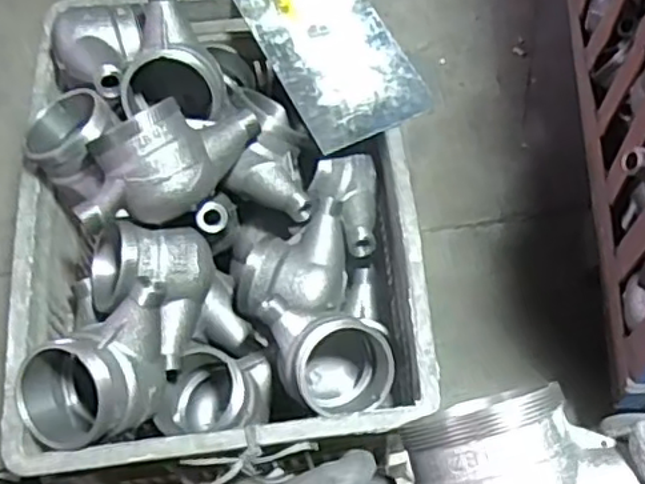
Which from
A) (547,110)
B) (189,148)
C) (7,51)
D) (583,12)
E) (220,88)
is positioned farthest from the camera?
(7,51)

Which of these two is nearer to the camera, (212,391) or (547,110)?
(212,391)

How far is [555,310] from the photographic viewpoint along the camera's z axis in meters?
0.936

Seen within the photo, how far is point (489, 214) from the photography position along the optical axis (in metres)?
1.042

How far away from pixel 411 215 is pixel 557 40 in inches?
26.34

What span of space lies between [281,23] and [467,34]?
0.510 meters

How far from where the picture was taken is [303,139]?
77.5 cm

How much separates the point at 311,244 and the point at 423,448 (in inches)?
16.40

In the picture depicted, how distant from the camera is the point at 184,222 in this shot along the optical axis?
0.709 m

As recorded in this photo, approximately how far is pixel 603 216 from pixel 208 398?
19.01 inches

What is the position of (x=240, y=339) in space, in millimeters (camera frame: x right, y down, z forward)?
(-80, 99, 766)

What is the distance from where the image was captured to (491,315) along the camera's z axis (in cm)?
94.9

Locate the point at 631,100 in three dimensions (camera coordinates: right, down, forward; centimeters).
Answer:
(34.7, -15.9, 80.6)

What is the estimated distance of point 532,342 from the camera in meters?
0.913

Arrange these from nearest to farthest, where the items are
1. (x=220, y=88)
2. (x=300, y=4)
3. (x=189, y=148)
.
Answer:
(x=189, y=148) → (x=220, y=88) → (x=300, y=4)

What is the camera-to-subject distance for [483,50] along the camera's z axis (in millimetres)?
1218

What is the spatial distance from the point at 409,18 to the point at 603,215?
22.87 inches

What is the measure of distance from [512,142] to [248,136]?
1.798 feet

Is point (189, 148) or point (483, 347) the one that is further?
point (483, 347)

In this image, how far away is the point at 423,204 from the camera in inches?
41.96

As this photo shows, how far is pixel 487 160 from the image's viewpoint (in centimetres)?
110.2

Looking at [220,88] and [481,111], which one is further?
[481,111]

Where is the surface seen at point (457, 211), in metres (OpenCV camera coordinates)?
(0.195, -0.044, 1.051)
